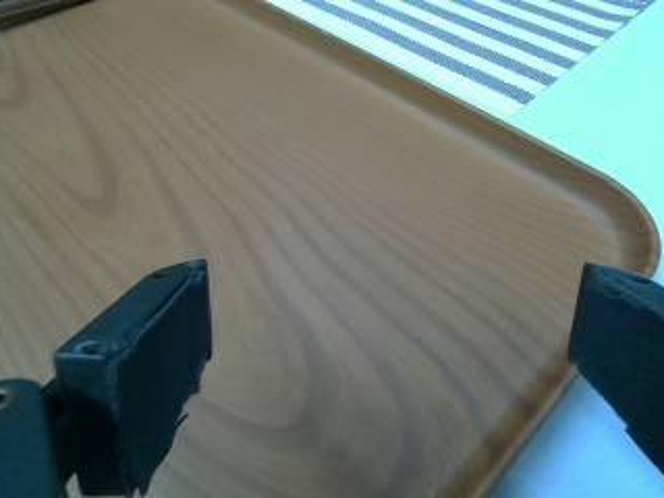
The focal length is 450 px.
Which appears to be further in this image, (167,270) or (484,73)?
(484,73)

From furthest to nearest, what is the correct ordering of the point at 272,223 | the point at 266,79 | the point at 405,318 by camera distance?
the point at 266,79 → the point at 272,223 → the point at 405,318

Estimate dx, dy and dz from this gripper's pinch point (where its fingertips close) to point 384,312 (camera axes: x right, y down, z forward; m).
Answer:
(0.005, 0.014, 0.037)

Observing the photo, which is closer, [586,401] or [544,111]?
[586,401]

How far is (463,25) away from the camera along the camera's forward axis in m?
0.273

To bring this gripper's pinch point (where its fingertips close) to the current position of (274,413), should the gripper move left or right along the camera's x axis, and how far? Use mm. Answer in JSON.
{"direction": "left", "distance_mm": 29}

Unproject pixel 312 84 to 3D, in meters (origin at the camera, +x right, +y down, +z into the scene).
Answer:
(-0.010, -0.085, 0.232)

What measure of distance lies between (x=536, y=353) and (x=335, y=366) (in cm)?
6.2

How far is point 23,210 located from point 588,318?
204 millimetres

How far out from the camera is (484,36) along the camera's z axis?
0.265 m

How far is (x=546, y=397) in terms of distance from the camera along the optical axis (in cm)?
12.8

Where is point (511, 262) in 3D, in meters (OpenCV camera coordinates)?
(0.064, 0.005, 0.159)

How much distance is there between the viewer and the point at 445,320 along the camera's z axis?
0.146m

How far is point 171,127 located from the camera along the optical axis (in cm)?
21.5

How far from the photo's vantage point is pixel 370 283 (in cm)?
15.6

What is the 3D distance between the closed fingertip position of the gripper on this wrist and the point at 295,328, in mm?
47

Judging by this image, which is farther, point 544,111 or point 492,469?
point 544,111

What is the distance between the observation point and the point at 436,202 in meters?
0.178

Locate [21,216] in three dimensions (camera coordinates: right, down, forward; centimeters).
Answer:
(-12.4, -1.3, 18.4)

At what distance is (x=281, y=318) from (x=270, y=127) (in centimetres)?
10.2

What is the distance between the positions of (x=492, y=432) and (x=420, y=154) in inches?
4.61

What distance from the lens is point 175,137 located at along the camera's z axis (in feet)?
0.690

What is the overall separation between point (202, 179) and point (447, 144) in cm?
10.7

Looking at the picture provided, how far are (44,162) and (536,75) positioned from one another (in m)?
0.246

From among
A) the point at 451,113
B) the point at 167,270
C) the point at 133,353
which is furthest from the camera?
the point at 451,113

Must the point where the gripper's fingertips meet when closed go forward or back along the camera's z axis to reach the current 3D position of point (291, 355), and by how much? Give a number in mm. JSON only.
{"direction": "forward", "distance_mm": 29}

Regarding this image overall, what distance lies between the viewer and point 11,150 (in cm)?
21.0
